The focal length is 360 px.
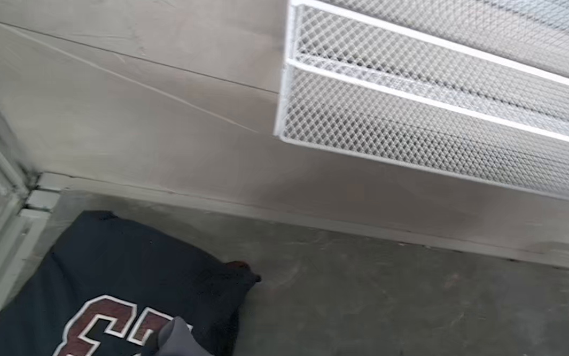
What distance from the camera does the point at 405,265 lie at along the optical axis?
57.8 centimetres

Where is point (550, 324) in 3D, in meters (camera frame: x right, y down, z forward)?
(0.471, 0.244, 0.539)

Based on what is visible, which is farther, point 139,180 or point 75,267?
point 139,180

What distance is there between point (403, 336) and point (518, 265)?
0.29 meters

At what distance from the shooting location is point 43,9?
1.323 feet

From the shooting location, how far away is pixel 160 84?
1.475 ft

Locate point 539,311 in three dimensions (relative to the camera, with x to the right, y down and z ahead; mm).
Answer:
(456, 225, 551)

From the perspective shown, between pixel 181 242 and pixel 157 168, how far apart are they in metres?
0.11

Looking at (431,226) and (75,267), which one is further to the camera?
(431,226)

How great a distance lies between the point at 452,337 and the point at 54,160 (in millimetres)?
629

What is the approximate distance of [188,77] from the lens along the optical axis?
17.19 inches

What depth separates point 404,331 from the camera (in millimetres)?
517

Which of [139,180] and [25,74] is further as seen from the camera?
[139,180]

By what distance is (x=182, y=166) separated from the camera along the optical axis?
1.812ft

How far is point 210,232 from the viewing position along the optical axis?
582mm

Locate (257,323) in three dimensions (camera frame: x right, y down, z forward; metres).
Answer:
(-0.033, 0.191, 0.511)

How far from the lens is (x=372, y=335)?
0.51 m

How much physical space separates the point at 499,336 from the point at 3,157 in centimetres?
75.9

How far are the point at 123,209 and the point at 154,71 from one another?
0.771ft

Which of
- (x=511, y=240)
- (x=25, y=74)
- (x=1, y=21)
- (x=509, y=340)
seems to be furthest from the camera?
(x=511, y=240)

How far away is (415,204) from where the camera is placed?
1.834 feet

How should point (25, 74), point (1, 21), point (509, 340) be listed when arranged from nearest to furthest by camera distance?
1. point (1, 21)
2. point (25, 74)
3. point (509, 340)

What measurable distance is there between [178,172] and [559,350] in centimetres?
67.6
